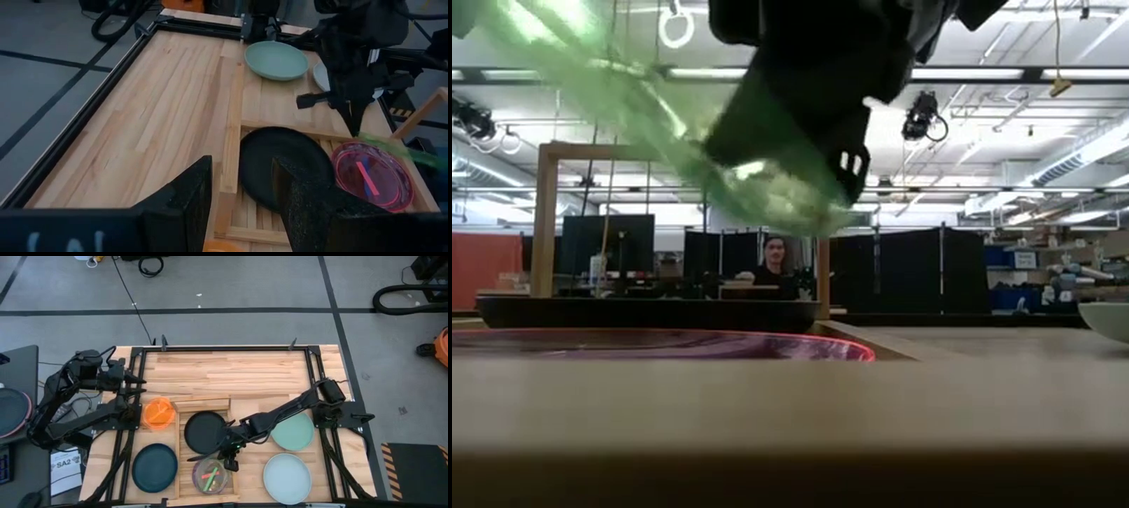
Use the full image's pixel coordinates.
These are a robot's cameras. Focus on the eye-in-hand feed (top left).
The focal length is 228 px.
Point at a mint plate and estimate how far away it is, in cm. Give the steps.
Position in the image: (275, 60)
Opposite edges: (244, 54), (308, 67)
Size in pixels = √((308 - 244)² + (67 - 54)²) = 65 px
Physical size ≈ 19.8 cm
Depth = focal length × physical size / size in pixels = 228 × 19.8 / 65 = 69.5 cm
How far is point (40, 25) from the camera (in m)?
2.391
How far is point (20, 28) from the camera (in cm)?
231.1
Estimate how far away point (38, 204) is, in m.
0.376
